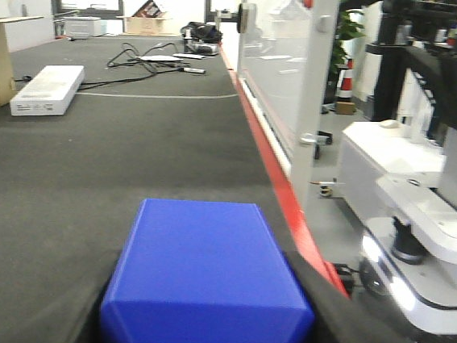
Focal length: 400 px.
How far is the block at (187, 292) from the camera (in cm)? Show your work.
Real span: about 4.5 cm
Edge pixels: (106, 292), (302, 292)
Span in pixels = 302 - 106 = 196 px
Depth = focal length * real span / span in pixels = 400 * 4.5 / 196 = 9.2 cm
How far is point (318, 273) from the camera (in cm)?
11.3
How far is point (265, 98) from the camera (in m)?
1.162
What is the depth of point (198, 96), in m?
1.400
